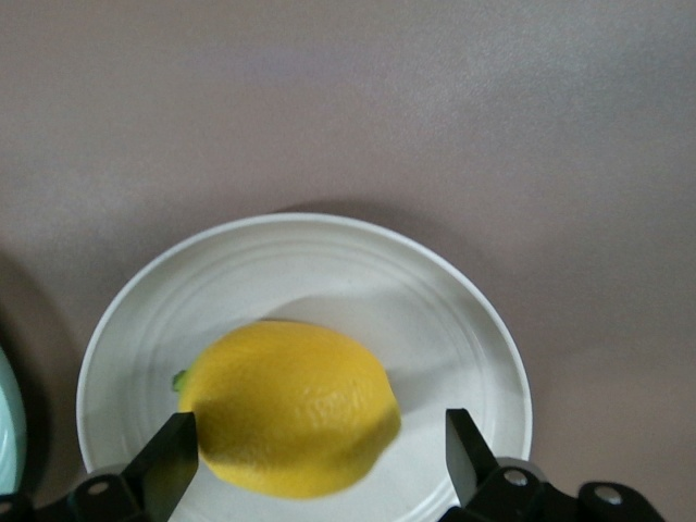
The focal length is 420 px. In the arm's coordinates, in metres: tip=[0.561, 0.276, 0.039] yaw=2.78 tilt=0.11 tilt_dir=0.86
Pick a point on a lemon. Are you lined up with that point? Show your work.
Lemon: pixel (288, 409)
Spot straight below the gripper: (322, 415)
Gap right in the picture ≈ -0.008 m
Gap up in the picture ≈ 0.019 m
Picture right, in the arm's axes = (cos(yaw), sin(yaw)) = (cos(2.78), sin(2.78)) = (-0.935, 0.354)
Picture up, in the arm's axes = (-sin(yaw), cos(yaw)) = (-0.354, -0.935)
Move = gap right × picture right + gap up × picture up = -0.008 × (-0.935, 0.354) + 0.019 × (-0.354, -0.935) = (0.001, -0.021) m
Goal = tip + move = (0.561, 0.276) + (0.001, -0.021) = (0.562, 0.255) m
Distance to move = √(0.001² + (-0.021)²) = 0.021 m
Lined up (within 0.02 m)? 0.021 ≥ 0.02, so no
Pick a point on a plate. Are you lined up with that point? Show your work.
Plate: pixel (326, 245)
Spot straight below the gripper: (322, 415)
Gap right in the picture ≈ 0.001 m
Gap up in the picture ≈ 0.063 m
Picture right, in the arm's axes = (cos(yaw), sin(yaw)) = (cos(2.78), sin(2.78)) = (-0.935, 0.354)
Picture up, in the arm's axes = (-sin(yaw), cos(yaw)) = (-0.354, -0.935)
Move = gap right × picture right + gap up × picture up = 0.001 × (-0.935, 0.354) + 0.063 × (-0.354, -0.935) = (-0.023, -0.059) m
Goal = tip + move = (0.561, 0.276) + (-0.023, -0.059) = (0.538, 0.217) m
Distance to move = √((-0.023)² + (-0.059)²) = 0.063 m
Lined up (within 0.02 m)? 0.063 ≥ 0.02, so no
